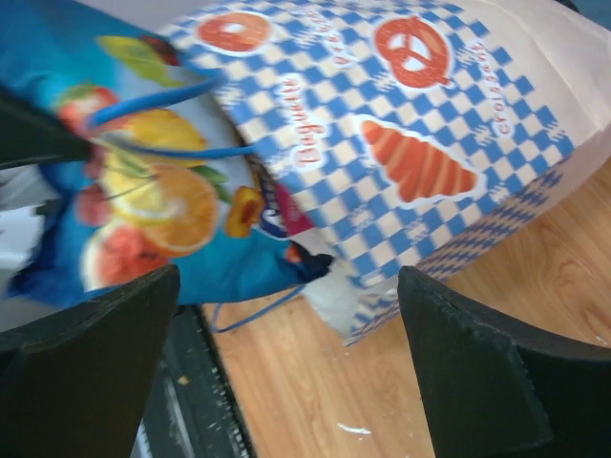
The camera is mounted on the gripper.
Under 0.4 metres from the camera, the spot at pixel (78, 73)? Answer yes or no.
yes
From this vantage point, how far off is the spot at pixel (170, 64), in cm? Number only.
19.4
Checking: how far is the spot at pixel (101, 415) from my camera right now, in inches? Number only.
3.7
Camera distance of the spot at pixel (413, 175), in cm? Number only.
20.9
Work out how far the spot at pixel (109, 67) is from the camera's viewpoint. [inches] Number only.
6.7
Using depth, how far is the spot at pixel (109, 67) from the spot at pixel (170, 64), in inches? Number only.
1.3
